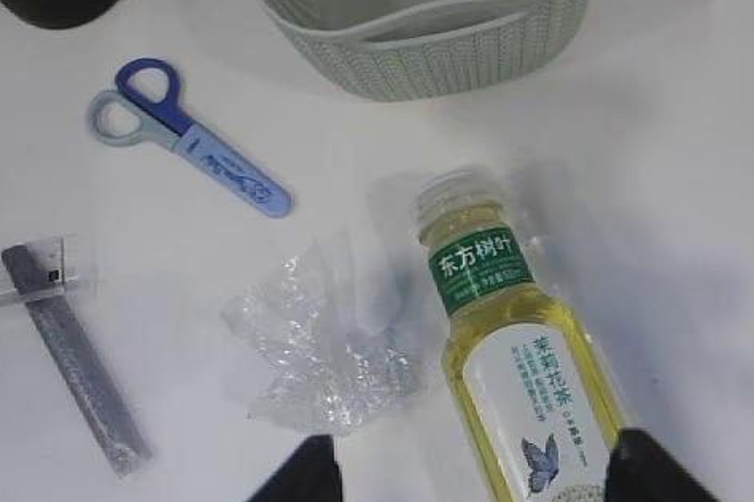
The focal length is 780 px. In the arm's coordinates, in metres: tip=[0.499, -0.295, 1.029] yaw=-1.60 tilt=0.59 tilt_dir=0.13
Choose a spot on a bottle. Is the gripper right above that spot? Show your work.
Bottle: pixel (533, 396)
Spot straight below the gripper: (510, 430)
Gap right in the picture ≈ 0.010 m
Gap up in the picture ≈ 0.012 m
Picture right, in the arm's axes = (cos(yaw), sin(yaw)) = (cos(-1.60), sin(-1.60)) = (-0.029, -1.000)
Picture up, in the arm's axes = (-sin(yaw), cos(yaw)) = (1.000, -0.029)
Move = gap right × picture right + gap up × picture up = 0.010 × (-0.029, -1.000) + 0.012 × (1.000, -0.029) = (0.012, -0.010) m
Target = tip + move = (0.499, -0.295) + (0.012, -0.010) = (0.511, -0.305) m
Distance to move = √(0.012² + (-0.010)²) = 0.016 m
Lined up (within 0.02 m)? 0.016 < 0.02, so yes
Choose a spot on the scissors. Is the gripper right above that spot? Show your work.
Scissors: pixel (166, 126)
Spot straight below the gripper: (510, 430)
Gap right in the picture ≈ -0.178 m
Gap up in the picture ≈ 0.156 m
Picture right, in the arm's axes = (cos(yaw), sin(yaw)) = (cos(-1.60), sin(-1.60)) = (-0.029, -1.000)
Picture up, in the arm's axes = (-sin(yaw), cos(yaw)) = (1.000, -0.029)
Move = gap right × picture right + gap up × picture up = -0.178 × (-0.029, -1.000) + 0.156 × (1.000, -0.029) = (0.161, 0.173) m
Target = tip + move = (0.499, -0.295) + (0.161, 0.173) = (0.660, -0.122) m
Distance to move = √(0.161² + 0.173²) = 0.236 m
Lined up (within 0.02 m)? 0.236 ≥ 0.02, so no
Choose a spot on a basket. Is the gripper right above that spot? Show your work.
Basket: pixel (400, 19)
Spot straight below the gripper: (510, 430)
Gap right in the picture ≈ -0.039 m
Gap up in the picture ≈ 0.157 m
Picture right, in the arm's axes = (cos(yaw), sin(yaw)) = (cos(-1.60), sin(-1.60)) = (-0.029, -1.000)
Picture up, in the arm's axes = (-sin(yaw), cos(yaw)) = (1.000, -0.029)
Move = gap right × picture right + gap up × picture up = -0.039 × (-0.029, -1.000) + 0.157 × (1.000, -0.029) = (0.158, 0.034) m
Target = tip + move = (0.499, -0.295) + (0.158, 0.034) = (0.657, -0.261) m
Distance to move = √(0.158² + 0.034²) = 0.162 m
Lined up (within 0.02 m)? 0.162 ≥ 0.02, so no
